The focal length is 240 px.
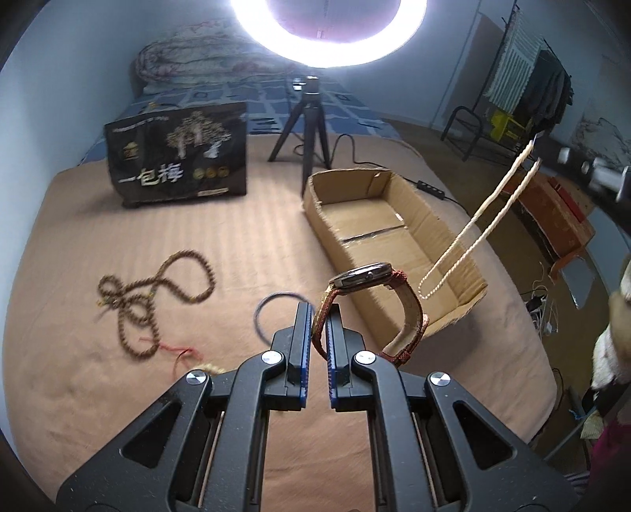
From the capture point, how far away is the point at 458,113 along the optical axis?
1631 millimetres

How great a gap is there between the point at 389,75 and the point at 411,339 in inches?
78.04

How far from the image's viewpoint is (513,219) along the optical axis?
1241 mm

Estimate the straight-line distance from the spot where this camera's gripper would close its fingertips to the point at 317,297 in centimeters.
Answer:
16.6

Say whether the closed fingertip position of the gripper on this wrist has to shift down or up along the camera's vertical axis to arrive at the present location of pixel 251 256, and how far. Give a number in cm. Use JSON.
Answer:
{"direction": "up", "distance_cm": 2.5}

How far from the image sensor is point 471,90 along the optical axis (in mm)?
1578

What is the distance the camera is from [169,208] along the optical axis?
0.338 meters

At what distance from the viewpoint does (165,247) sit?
0.293 metres

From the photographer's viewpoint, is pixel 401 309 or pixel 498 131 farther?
pixel 498 131

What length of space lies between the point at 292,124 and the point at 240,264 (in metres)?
0.259

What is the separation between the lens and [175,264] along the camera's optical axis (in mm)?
282

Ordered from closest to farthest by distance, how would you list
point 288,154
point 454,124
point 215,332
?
1. point 215,332
2. point 288,154
3. point 454,124

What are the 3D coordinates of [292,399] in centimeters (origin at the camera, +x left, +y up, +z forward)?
(0.7, -4.7, 6.5)

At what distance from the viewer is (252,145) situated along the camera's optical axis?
0.488 m

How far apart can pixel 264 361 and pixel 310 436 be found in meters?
0.190

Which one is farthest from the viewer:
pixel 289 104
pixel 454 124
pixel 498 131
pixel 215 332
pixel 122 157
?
pixel 454 124

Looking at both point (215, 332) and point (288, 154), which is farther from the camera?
point (288, 154)

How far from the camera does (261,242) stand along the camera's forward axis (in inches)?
13.02

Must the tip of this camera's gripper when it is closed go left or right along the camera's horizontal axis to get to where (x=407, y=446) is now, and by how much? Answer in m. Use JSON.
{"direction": "right", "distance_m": 0.022}

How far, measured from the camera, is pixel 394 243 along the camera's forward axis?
0.369 m

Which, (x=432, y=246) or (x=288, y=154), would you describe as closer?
(x=432, y=246)

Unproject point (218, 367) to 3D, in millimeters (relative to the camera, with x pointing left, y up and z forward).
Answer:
(103, -125, 218)

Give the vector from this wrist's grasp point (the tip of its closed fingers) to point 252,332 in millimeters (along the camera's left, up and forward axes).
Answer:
(70, -58, 120)

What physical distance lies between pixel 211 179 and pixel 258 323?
0.230m

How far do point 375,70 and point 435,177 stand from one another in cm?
140.7

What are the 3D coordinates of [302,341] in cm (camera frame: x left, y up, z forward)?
(0.5, -3.5, 8.8)

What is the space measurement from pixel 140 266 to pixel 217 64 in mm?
965
